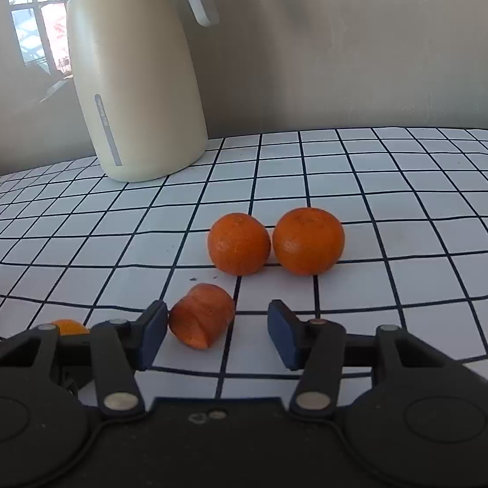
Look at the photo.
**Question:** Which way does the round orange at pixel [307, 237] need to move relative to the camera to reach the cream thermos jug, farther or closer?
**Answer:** farther

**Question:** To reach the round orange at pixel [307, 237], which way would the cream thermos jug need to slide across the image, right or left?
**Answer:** right

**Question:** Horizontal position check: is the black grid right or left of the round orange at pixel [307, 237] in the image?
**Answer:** right

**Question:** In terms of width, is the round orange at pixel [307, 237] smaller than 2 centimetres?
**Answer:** no

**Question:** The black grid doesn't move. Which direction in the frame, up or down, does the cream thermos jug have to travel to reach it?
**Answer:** down

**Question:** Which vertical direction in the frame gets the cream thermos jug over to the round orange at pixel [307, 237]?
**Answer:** down

